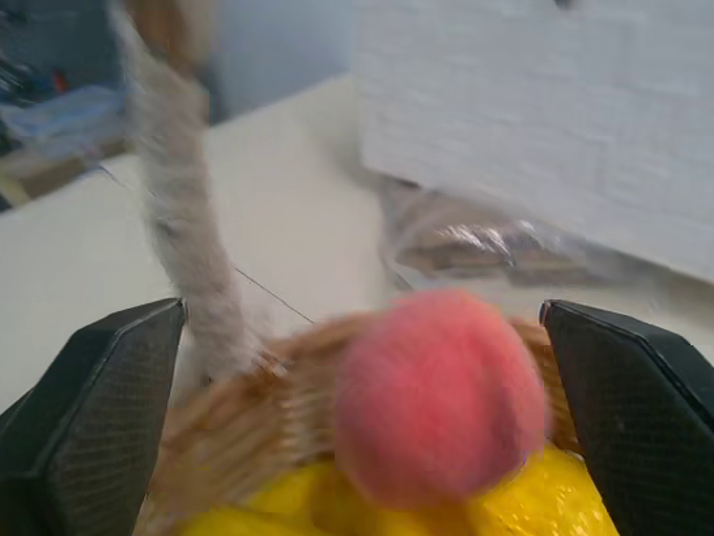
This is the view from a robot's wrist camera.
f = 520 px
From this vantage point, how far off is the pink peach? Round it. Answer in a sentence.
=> The pink peach sits 5 inches from the camera.
